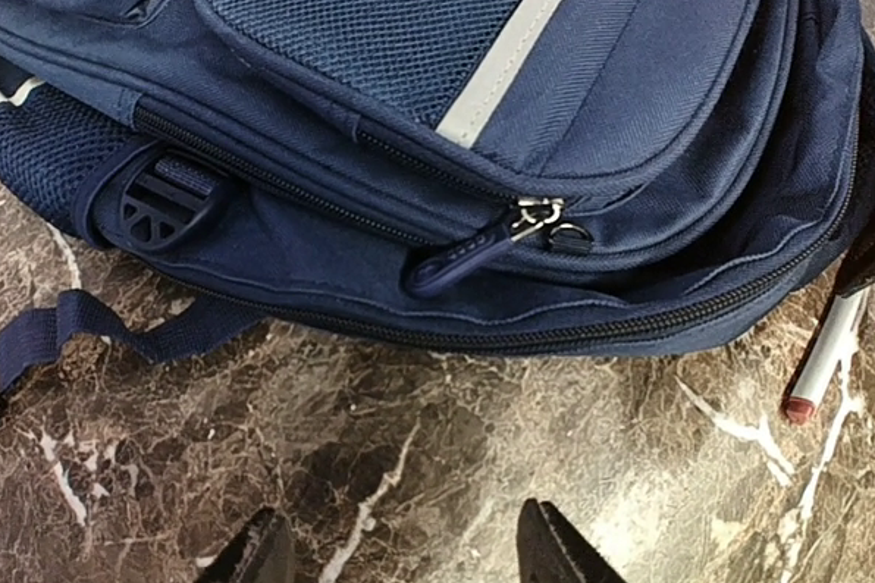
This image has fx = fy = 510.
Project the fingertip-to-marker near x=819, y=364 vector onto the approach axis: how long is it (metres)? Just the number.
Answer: 0.061
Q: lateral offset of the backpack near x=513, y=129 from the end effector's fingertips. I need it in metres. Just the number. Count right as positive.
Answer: 0.025
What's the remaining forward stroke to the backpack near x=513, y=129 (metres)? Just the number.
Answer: 0.055
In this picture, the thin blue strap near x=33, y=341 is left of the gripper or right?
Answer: left
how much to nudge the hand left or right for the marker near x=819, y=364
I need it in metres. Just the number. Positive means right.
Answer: 0.172
